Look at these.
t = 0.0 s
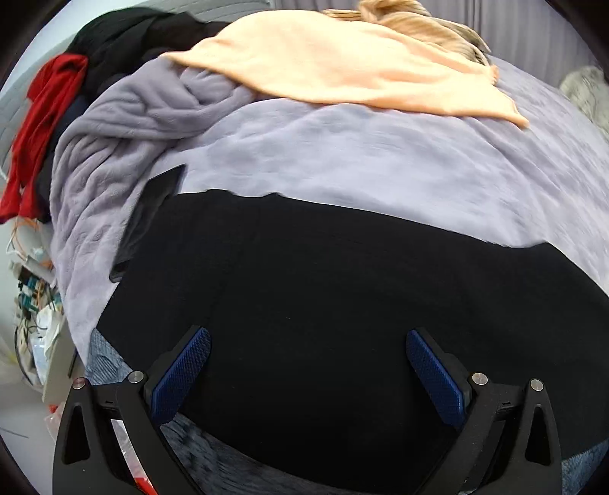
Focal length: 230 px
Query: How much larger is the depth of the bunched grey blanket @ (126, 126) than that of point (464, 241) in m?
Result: 0.077 m
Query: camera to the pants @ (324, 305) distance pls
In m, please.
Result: 0.118 m
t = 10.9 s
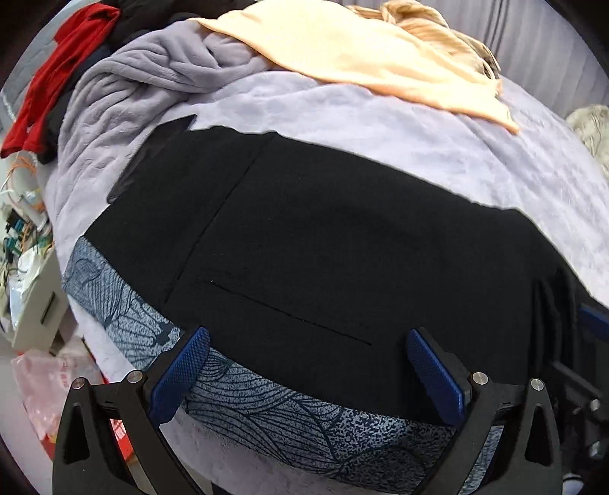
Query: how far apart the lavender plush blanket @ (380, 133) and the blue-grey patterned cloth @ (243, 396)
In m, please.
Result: 0.251 m
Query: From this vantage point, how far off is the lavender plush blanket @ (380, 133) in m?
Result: 0.212 m
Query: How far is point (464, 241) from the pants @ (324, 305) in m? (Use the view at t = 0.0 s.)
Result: 0.099 m
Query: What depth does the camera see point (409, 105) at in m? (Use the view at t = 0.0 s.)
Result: 0.241 m
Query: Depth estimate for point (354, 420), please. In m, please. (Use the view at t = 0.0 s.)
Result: 0.086 m
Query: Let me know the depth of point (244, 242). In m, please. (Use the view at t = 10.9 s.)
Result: 0.123 m
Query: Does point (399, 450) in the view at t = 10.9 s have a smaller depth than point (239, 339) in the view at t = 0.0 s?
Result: Yes
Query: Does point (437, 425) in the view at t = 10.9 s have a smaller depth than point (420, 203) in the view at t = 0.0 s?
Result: Yes
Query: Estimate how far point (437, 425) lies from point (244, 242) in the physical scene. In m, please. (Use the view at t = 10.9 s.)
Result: 0.137 m
